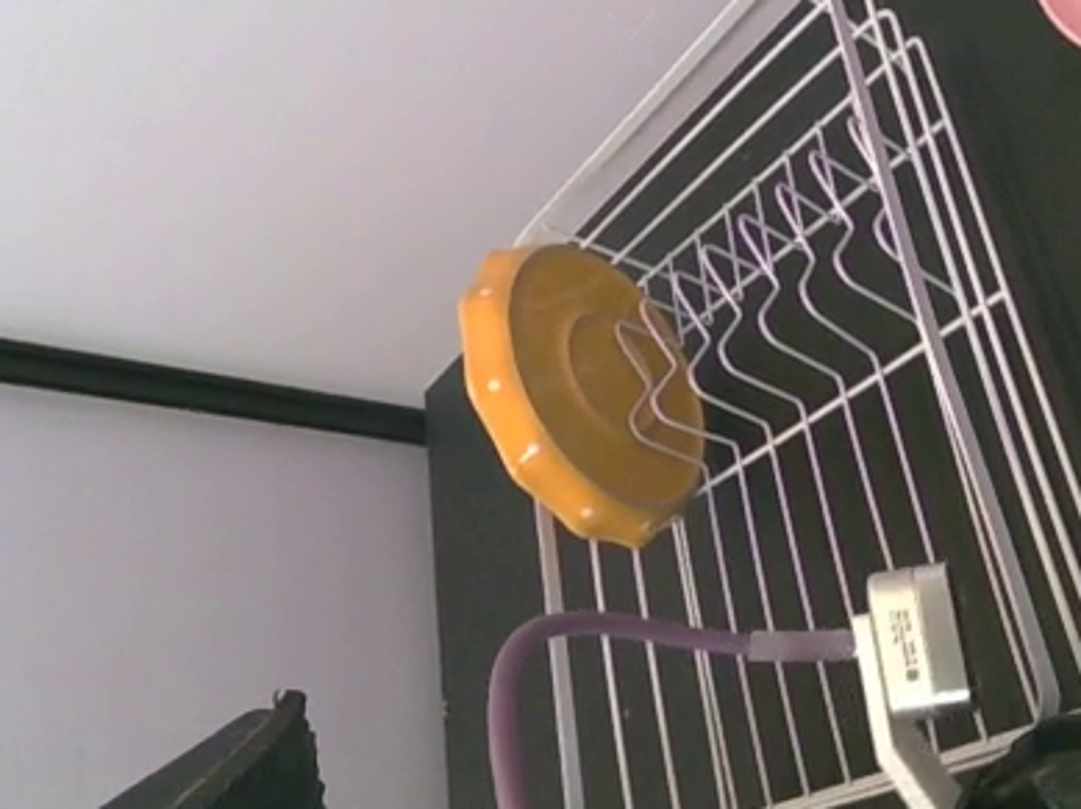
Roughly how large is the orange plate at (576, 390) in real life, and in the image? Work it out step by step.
True size: about 18.0 cm
Edge pixels: (513, 249), (655, 532)
Size in pixels = sqrt((655 - 513)^2 + (532 - 249)^2) = 317 px
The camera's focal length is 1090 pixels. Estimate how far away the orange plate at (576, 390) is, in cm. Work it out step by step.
Distance from the camera = focal length * true size / size in pixels = 1090 * 18.0 / 317 = 61.9 cm
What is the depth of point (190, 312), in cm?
92.6
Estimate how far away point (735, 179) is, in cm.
74.6
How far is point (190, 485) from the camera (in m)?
0.978
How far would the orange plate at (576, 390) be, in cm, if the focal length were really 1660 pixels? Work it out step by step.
Distance from the camera = focal length * true size / size in pixels = 1660 * 18.0 / 317 = 94.3 cm
